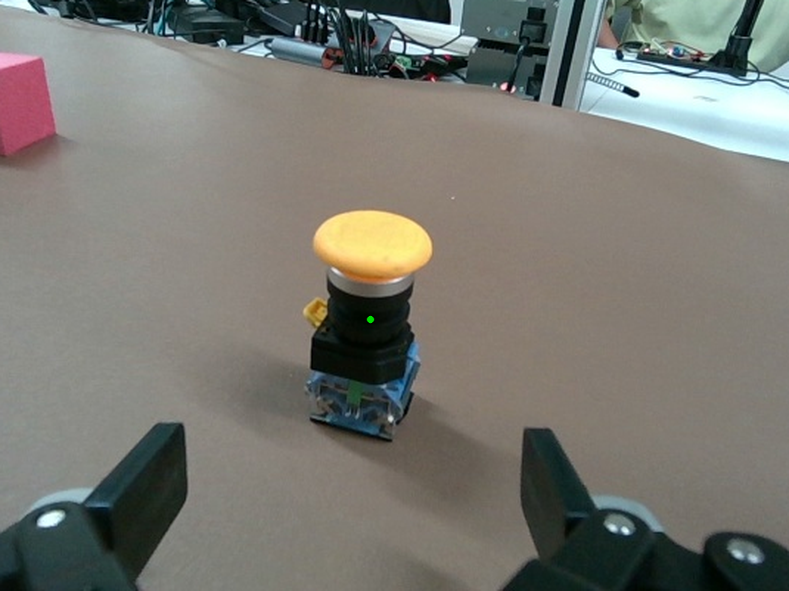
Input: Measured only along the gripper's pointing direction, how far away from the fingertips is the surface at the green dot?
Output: Around 2.2 cm.
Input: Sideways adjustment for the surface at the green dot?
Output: Right: 0.4 cm.
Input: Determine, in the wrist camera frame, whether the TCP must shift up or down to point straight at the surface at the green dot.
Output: Up.
